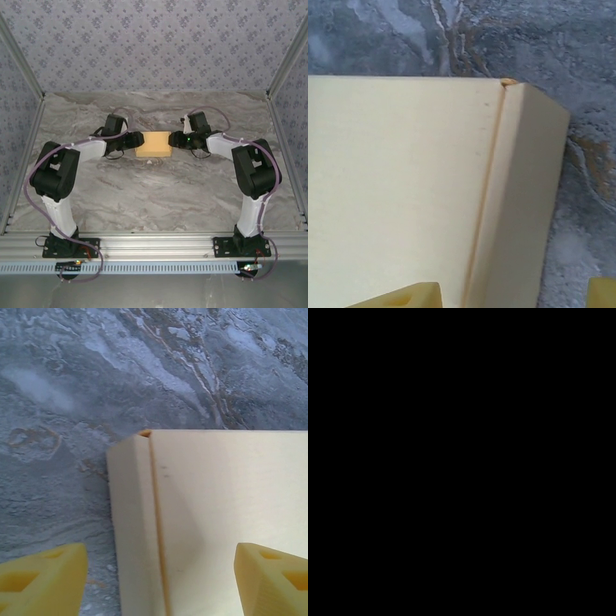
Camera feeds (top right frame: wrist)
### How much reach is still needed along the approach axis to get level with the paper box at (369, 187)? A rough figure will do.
42 mm

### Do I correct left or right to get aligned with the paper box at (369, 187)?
Left

